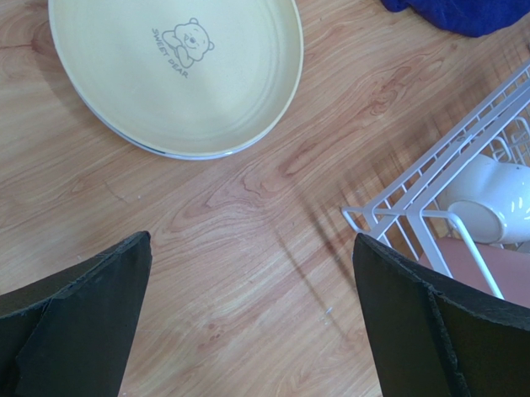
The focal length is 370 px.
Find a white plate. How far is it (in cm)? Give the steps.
Position in the image: (182, 60)
Edges: (69, 76), (299, 76)
Size in pixels = 299 - 69 = 230 px
Real size ~ 18.4 cm
Distance from the camera = focal length * real size / size in pixels = 370 * 18.4 / 230 = 29.6 cm
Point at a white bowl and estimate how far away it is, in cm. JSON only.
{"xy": [496, 194], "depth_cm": 31.0}
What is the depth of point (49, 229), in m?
0.277
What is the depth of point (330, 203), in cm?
37.5
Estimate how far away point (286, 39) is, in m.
0.329
